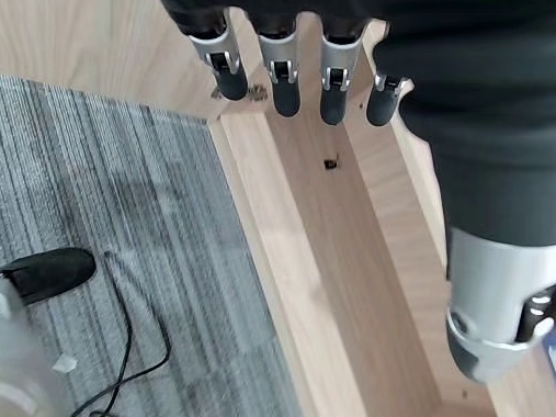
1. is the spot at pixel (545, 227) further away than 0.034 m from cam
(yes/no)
yes
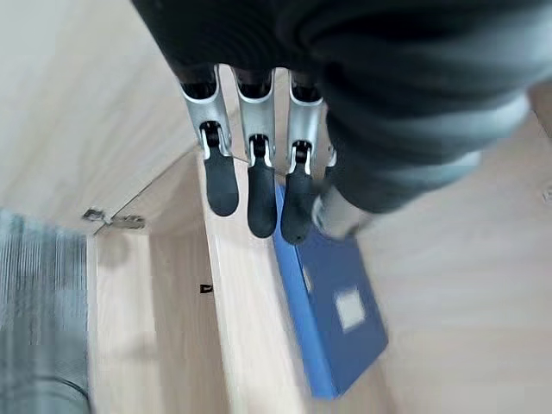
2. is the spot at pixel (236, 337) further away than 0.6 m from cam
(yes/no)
no
